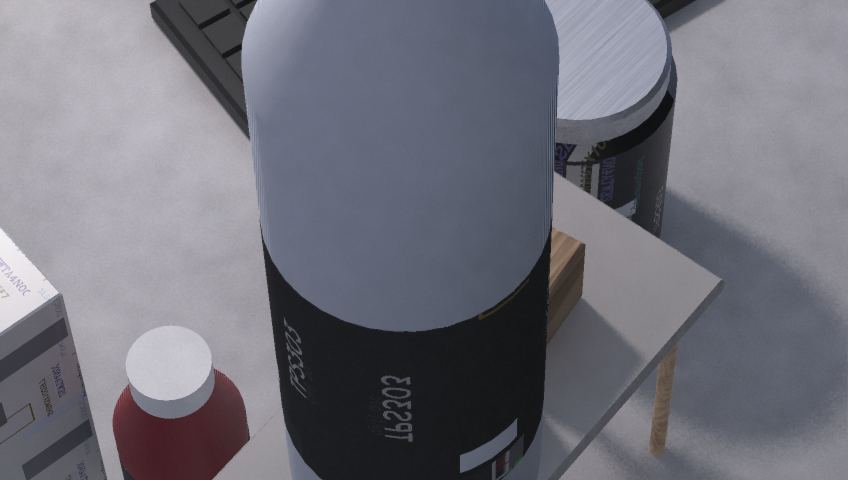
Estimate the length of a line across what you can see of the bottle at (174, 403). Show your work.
Real size ~ 4.5 cm
Edges: (117, 403), (243, 403)
Apparent size = 243 - 117 = 126 px
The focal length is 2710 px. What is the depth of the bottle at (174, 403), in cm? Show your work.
Depth = focal length * real size / apparent size = 2710 * 4.5 / 126 = 96.8 cm
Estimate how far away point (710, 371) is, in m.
1.091
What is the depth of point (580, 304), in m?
0.976
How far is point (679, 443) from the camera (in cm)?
107.4
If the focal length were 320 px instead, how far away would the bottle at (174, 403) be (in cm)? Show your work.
Depth = focal length * real size / apparent size = 320 * 4.5 / 126 = 11.4 cm
